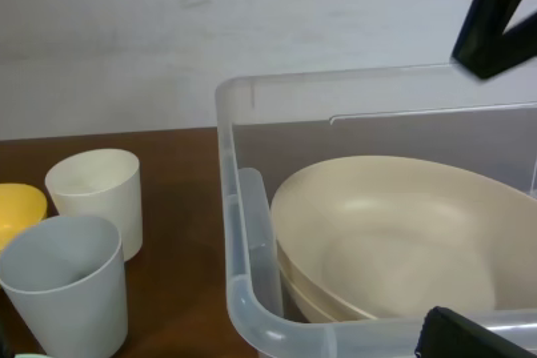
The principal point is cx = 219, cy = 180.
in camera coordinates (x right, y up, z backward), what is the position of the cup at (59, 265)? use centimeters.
[-11.1, -5.9, -29.9]
